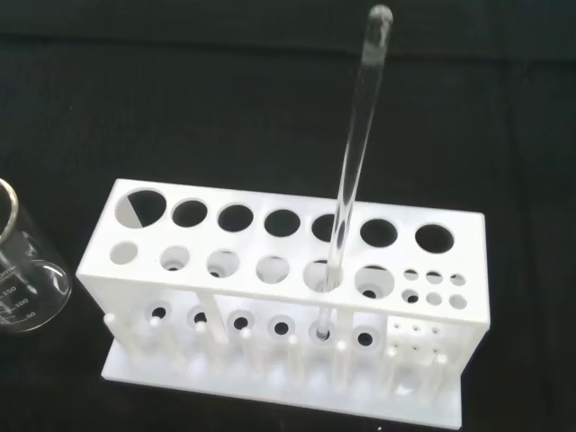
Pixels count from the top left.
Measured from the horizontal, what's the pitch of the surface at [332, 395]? 5°
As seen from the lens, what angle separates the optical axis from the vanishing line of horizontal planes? 55°
